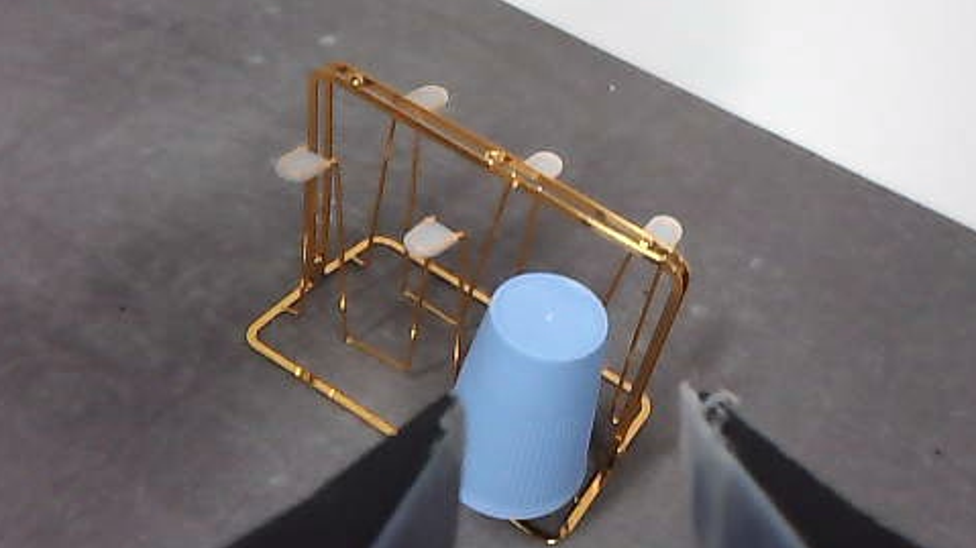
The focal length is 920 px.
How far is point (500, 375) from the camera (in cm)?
41.1
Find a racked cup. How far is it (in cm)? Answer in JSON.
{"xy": [528, 396], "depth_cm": 41.0}
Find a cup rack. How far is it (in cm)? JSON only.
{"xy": [363, 286], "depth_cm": 59.9}
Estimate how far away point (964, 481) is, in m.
0.599
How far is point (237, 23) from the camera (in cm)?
77.7
